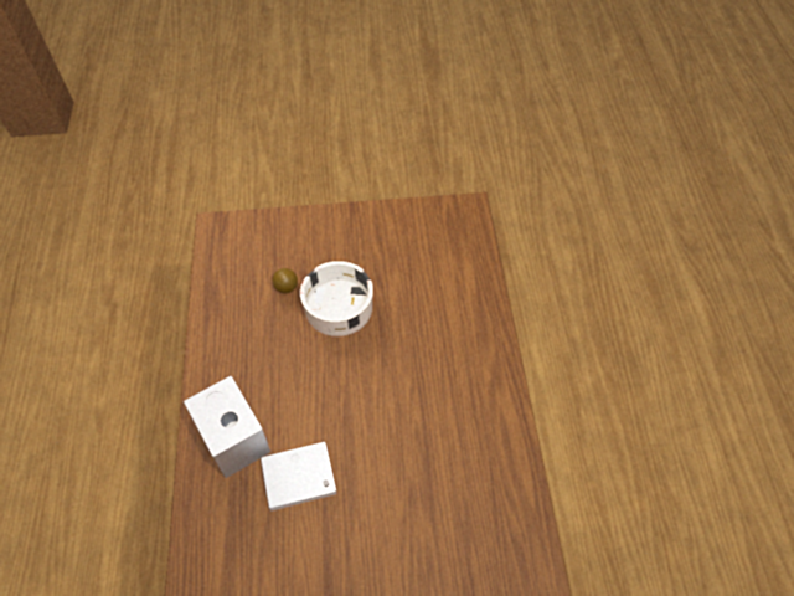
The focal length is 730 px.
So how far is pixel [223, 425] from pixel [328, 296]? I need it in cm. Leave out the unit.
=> 27.4
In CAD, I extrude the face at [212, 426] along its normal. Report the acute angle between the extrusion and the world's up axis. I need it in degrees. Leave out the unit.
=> 1
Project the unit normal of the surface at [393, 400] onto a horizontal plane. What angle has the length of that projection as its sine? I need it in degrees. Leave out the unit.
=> 0
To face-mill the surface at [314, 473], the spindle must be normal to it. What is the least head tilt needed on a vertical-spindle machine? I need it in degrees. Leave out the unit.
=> 0
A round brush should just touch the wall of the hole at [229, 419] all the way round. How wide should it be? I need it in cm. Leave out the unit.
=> 2.5
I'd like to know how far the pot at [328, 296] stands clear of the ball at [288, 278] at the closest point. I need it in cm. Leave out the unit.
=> 1.9
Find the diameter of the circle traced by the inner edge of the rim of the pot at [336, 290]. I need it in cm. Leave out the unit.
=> 9.9
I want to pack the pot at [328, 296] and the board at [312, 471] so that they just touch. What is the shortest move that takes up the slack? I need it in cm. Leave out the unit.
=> 17.6
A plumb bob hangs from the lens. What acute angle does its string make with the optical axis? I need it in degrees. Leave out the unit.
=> 34
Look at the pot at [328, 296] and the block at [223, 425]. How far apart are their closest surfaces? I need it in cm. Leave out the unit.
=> 15.4
